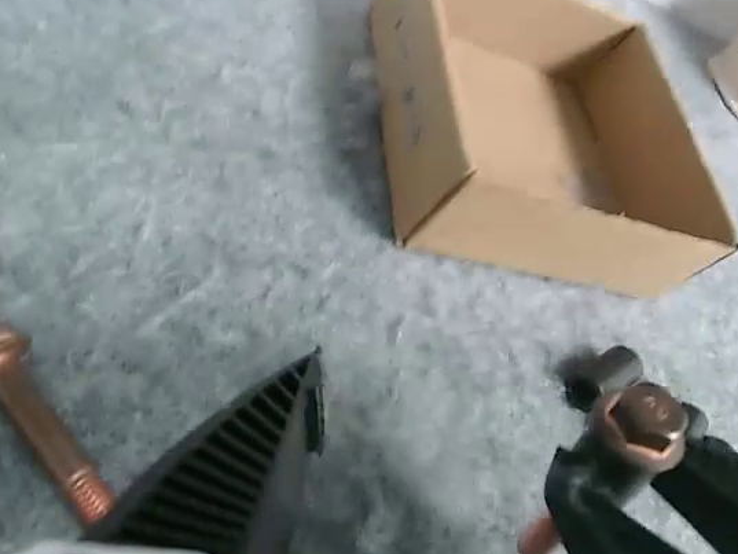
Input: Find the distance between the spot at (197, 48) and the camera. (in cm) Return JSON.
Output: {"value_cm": 25.8}
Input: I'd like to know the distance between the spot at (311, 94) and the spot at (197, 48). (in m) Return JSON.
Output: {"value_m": 0.051}
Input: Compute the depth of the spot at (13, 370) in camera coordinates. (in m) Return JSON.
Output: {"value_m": 0.157}
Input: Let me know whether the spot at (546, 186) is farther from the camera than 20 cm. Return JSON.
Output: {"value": true}
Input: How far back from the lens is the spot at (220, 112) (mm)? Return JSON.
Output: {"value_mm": 247}
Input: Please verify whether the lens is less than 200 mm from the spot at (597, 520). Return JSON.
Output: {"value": true}
